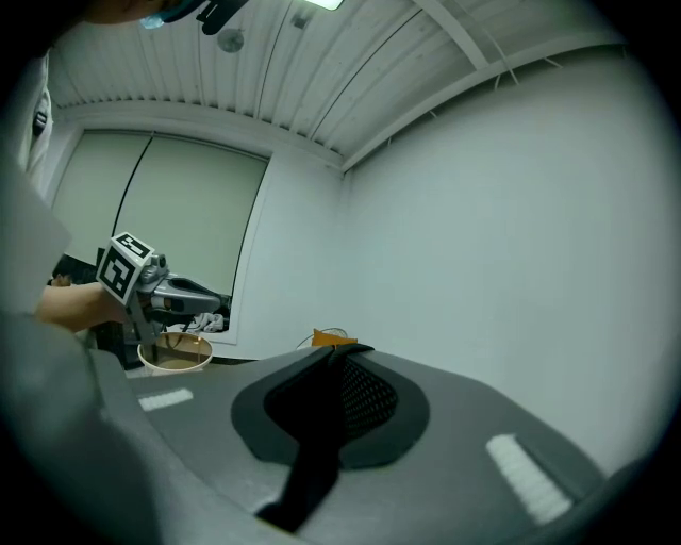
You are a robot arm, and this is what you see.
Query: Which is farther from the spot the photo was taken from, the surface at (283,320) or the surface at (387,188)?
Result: the surface at (283,320)
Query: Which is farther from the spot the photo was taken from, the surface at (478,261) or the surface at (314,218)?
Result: the surface at (314,218)
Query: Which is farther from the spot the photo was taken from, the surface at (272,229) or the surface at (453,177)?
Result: the surface at (272,229)
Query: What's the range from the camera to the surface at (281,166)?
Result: 7 ft
